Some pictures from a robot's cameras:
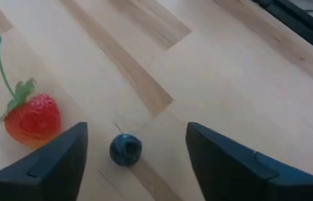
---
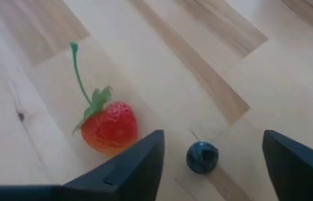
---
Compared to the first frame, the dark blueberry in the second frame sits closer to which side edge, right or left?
right
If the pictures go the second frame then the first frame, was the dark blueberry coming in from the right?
yes
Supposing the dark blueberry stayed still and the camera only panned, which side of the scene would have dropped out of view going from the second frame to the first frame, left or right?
left
